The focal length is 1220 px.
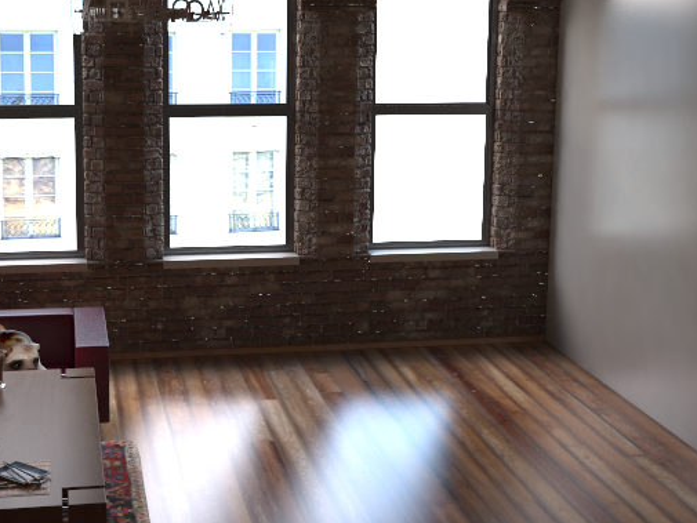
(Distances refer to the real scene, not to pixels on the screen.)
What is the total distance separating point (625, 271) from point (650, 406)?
0.85 metres

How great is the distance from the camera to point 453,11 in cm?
865

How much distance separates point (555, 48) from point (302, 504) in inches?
160

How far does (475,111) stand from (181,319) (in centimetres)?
257

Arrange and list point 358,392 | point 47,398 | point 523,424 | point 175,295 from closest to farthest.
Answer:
point 47,398 < point 523,424 < point 358,392 < point 175,295

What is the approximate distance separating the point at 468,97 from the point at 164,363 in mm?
2873

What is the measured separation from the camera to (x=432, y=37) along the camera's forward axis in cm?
866

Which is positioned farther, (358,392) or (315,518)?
(358,392)

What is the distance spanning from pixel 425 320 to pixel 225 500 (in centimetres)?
305

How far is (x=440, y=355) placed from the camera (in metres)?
8.72

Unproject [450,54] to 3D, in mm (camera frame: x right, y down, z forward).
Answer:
(730, -1481, 8720)

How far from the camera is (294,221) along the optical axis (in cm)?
866

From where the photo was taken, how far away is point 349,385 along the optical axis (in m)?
8.01

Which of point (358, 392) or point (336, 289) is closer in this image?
point (358, 392)

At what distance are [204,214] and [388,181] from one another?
1.34 metres

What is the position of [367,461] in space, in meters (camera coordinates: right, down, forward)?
(0.10, 1.09, 6.76)

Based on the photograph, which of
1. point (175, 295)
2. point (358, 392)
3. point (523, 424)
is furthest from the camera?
point (175, 295)

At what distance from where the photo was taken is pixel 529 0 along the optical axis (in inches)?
337

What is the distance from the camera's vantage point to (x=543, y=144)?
29.0ft

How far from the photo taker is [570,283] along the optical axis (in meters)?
8.67

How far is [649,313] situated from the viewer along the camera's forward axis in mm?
7548

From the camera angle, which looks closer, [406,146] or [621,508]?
[621,508]

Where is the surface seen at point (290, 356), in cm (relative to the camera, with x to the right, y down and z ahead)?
(-41, 66, 860)
